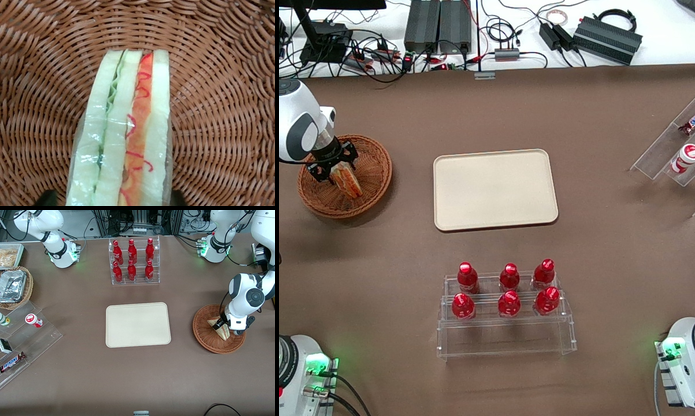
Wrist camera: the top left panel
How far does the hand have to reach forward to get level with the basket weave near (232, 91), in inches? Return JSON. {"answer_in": 2.0}
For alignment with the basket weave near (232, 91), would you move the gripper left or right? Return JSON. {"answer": "right"}
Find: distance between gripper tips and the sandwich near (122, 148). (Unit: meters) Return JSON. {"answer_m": 0.043}
